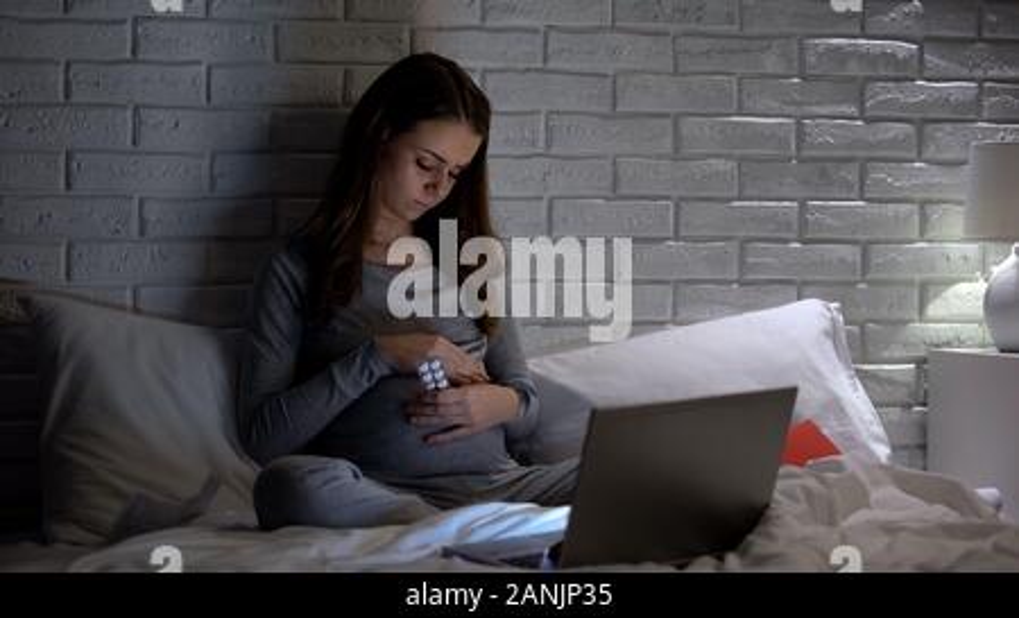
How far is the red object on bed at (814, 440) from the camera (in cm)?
220.9
